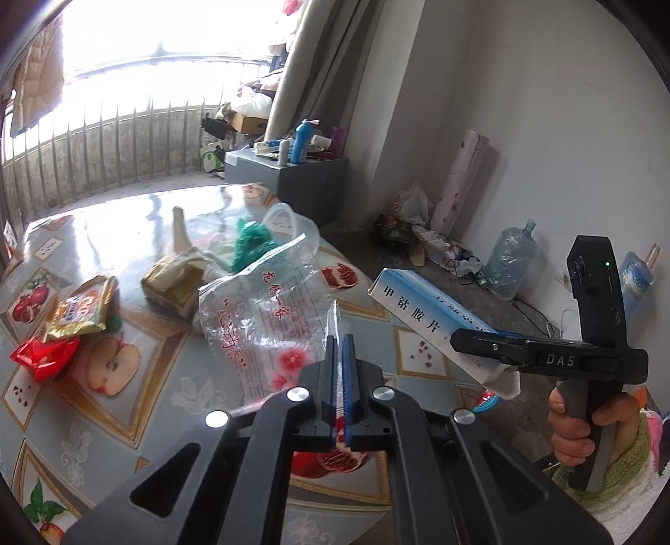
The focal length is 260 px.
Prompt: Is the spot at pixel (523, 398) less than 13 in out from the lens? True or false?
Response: False.

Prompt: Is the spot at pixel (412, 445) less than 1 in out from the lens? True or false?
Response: False.

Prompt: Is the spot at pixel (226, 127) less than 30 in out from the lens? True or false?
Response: False.

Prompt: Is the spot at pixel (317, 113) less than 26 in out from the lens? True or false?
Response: False.

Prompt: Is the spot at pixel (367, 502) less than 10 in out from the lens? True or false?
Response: True.

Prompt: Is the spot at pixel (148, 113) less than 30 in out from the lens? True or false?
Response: False.

